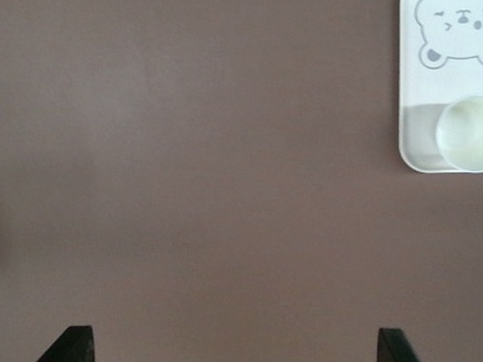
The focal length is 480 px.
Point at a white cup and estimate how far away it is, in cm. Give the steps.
Location: (478, 127)
Opposite edges: (477, 96), (477, 171)
Apparent span = 171 - 96 = 75 px
Real span: about 8.5 cm
Depth = focal length * real span / apparent span = 480 * 8.5 / 75 = 54.4 cm
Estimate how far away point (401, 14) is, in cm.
53.0
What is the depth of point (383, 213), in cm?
57.1
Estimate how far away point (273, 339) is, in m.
0.61
